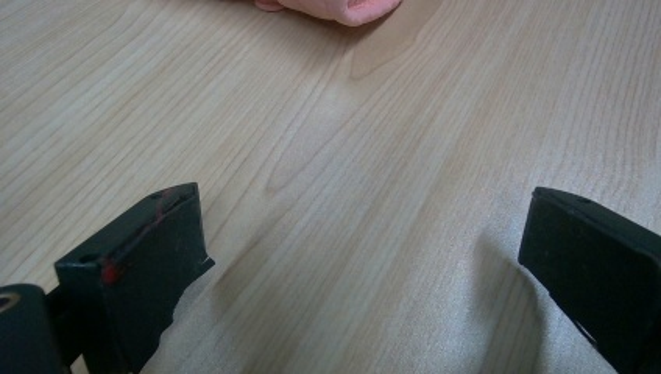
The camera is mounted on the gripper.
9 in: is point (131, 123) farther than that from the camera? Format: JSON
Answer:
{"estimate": false}
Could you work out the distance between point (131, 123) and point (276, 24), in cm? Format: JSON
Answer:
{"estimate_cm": 7.9}
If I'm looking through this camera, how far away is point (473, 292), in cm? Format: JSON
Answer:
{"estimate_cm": 9.6}
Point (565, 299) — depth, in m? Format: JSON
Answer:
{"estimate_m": 0.075}
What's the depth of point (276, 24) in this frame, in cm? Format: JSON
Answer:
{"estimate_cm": 16.0}
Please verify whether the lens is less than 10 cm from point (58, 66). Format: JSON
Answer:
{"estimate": false}
